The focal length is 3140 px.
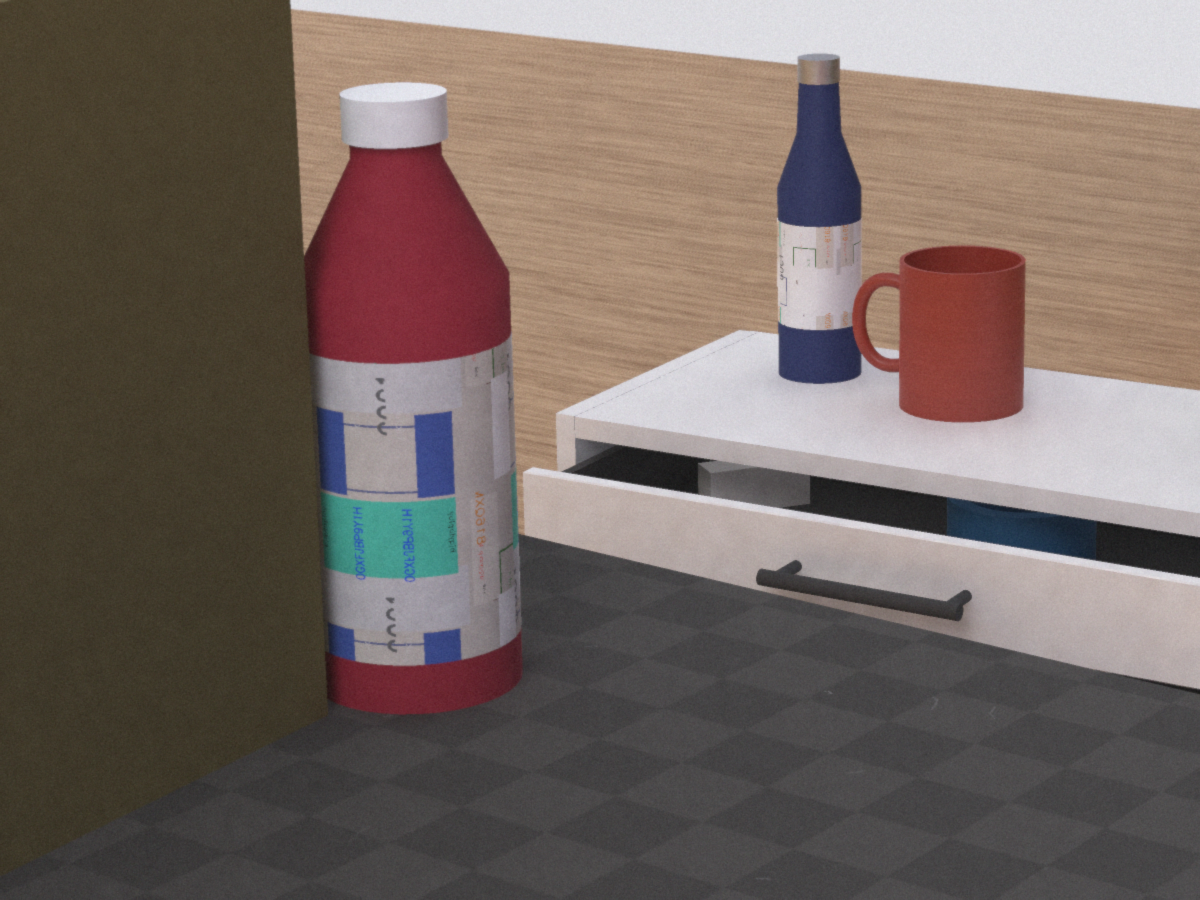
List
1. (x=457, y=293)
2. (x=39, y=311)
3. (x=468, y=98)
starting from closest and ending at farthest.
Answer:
(x=39, y=311), (x=457, y=293), (x=468, y=98)

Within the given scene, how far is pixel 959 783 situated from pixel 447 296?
0.193 m

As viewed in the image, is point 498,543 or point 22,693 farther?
point 498,543

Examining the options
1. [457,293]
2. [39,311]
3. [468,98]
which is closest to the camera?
[39,311]

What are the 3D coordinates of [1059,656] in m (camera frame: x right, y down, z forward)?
(0.284, 0.128, 1.941)

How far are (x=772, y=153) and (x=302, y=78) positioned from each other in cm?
119.6

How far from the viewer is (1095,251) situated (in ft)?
14.862

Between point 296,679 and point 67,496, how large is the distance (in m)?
0.114

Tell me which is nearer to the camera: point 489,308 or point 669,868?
point 669,868

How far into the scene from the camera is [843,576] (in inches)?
79.17

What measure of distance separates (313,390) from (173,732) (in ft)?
0.349

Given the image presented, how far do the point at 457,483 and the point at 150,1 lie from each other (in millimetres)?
168

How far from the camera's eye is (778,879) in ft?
2.586

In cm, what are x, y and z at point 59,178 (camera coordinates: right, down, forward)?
(-13.4, -6.8, 78.2)

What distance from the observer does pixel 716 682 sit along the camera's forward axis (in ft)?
3.019

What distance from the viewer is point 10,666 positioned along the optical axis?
0.793 meters

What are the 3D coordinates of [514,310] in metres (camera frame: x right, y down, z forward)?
(-0.116, -0.190, 4.281)

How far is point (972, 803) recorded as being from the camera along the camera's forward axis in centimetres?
83.1

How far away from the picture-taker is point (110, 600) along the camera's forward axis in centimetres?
82.0

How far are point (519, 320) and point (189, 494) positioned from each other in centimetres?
339.4

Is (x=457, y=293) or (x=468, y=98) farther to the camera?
(x=468, y=98)

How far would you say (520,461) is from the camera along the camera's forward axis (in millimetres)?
3607

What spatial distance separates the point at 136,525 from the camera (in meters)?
0.824
